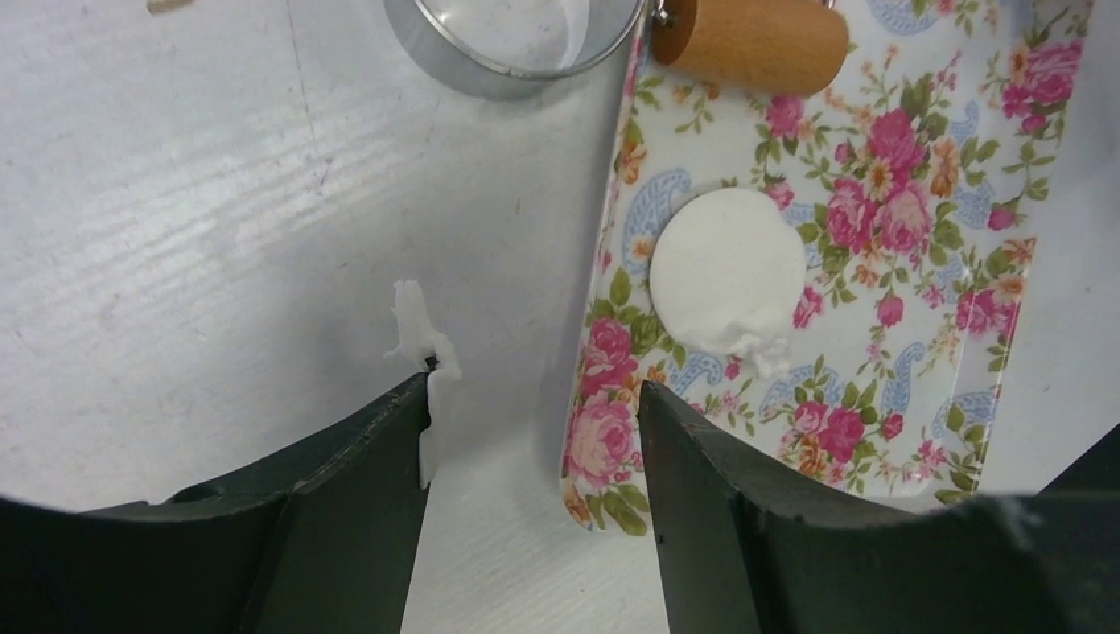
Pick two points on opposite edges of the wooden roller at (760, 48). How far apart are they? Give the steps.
Real span: about 6.4 cm
Edge pixels: (653, 48), (848, 48)
Span in pixels = 848 - 653 = 195 px
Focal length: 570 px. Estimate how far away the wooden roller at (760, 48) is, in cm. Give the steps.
Distance from the camera = focal length * real span / span in pixels = 570 * 6.4 / 195 = 18.7 cm
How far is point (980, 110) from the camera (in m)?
0.251
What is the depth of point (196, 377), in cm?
15.8
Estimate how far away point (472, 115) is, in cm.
17.5
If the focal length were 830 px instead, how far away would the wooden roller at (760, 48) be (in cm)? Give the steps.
Distance from the camera = focal length * real span / span in pixels = 830 * 6.4 / 195 = 27.2 cm
